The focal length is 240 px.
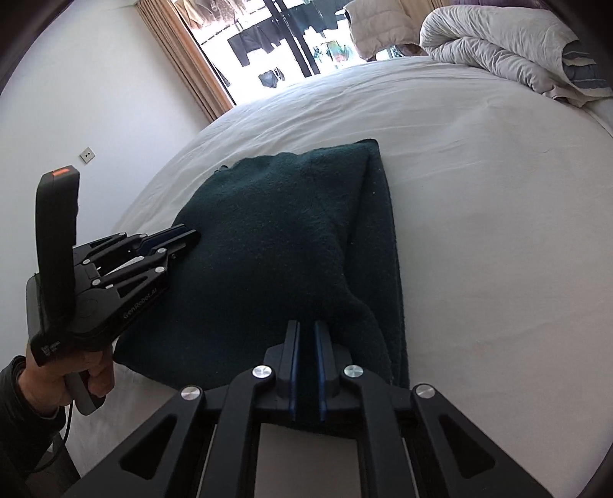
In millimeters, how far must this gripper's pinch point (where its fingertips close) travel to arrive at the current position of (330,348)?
34

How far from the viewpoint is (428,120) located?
0.261 metres

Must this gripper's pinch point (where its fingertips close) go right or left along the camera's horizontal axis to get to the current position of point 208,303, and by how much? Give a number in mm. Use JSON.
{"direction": "left", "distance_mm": 72}

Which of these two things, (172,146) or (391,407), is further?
(172,146)

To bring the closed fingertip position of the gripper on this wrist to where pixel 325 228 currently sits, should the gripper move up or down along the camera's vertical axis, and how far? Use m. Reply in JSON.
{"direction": "up", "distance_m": 0.061}

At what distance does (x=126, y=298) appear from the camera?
0.135m

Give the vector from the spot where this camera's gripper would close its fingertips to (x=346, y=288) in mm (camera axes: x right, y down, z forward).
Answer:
(20, -25, -3)

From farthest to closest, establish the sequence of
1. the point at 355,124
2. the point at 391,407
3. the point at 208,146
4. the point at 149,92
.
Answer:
the point at 149,92
the point at 208,146
the point at 355,124
the point at 391,407

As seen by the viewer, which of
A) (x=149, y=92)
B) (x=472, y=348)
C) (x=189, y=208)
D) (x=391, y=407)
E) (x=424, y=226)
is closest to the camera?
(x=391, y=407)

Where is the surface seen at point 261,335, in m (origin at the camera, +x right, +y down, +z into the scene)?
(-0.028, 0.042, 0.136)

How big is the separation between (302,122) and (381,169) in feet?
0.992

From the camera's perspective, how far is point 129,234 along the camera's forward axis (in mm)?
409

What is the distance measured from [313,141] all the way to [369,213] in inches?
8.63

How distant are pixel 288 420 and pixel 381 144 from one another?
29.3 cm

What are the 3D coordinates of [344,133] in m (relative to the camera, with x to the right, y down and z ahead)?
(0.054, -0.198, 0.309)

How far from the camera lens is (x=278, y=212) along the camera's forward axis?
173 mm

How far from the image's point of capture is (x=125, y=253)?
0.167m

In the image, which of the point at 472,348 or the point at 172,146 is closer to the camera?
the point at 472,348

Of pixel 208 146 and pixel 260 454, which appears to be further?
pixel 208 146

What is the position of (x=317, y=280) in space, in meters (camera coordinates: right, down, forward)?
(0.005, 0.008, 0.132)

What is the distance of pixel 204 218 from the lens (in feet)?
0.694

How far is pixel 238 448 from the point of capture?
0.046 m

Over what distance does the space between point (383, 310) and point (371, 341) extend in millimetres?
23

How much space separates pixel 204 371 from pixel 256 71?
12.369 ft

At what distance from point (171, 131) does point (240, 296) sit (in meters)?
2.154

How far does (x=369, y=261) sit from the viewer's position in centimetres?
14.4

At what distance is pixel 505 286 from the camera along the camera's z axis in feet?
0.353
